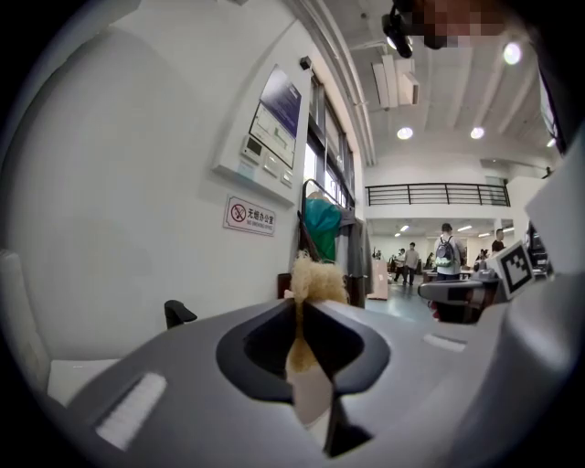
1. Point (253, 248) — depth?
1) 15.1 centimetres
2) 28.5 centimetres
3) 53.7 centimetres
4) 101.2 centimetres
3) 53.7 centimetres
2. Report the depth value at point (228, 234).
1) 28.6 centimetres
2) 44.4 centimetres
2) 44.4 centimetres
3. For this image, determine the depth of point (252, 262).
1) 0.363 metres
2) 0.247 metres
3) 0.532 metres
3) 0.532 metres
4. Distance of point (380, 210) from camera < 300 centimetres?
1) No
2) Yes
1) No
